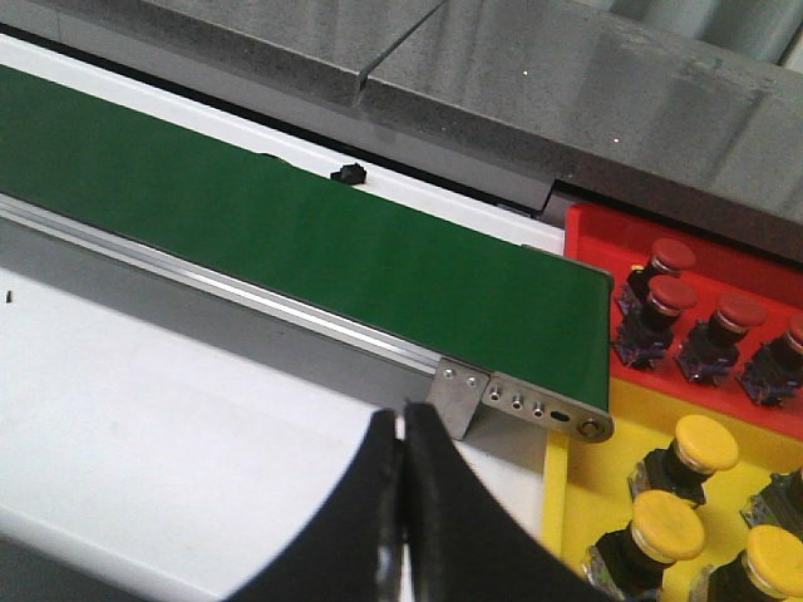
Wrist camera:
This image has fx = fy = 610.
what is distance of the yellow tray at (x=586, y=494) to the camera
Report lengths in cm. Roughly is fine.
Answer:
42
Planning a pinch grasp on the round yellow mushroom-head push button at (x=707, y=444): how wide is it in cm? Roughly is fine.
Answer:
4
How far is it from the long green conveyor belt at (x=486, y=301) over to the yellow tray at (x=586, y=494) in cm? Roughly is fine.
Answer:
15
